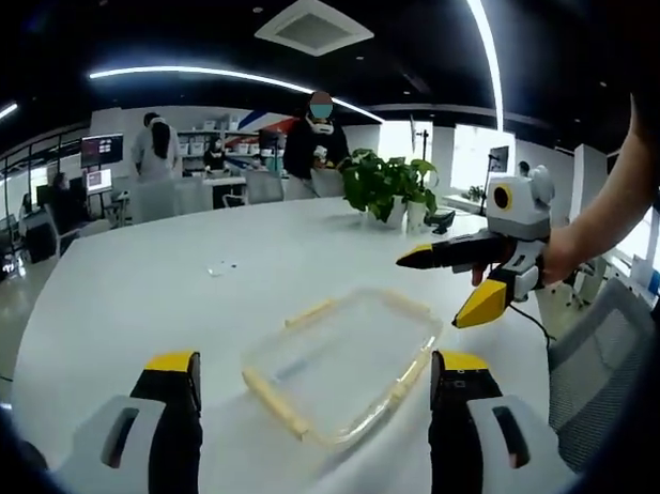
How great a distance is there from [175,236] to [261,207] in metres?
0.49

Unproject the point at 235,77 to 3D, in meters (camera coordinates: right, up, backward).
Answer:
(-1.977, 3.627, -3.513)

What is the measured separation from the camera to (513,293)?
140mm

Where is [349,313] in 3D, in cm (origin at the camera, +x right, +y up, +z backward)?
(2.9, -10.0, -32.9)

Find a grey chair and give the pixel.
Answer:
[600, 354]

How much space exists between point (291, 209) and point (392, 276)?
0.70 m

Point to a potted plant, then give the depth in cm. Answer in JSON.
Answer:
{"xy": [386, 183], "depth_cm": 69.9}

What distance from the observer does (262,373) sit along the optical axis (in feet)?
0.68

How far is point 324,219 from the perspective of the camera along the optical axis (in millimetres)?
871

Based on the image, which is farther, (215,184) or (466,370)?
(215,184)

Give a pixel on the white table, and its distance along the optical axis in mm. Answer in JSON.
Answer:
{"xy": [140, 299], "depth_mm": 278}

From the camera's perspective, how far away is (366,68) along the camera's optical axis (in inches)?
133.06

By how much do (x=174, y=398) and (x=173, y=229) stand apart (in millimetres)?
774

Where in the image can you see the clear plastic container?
(343, 364)

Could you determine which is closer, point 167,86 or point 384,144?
point 167,86

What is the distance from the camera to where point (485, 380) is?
67 millimetres

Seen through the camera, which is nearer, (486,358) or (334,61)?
(486,358)

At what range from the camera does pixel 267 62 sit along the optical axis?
306.7cm

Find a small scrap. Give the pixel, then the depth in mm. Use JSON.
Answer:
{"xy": [220, 269], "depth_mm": 418}

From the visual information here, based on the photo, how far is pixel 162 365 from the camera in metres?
0.07

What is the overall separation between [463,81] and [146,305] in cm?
538.3

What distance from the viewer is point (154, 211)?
0.97m
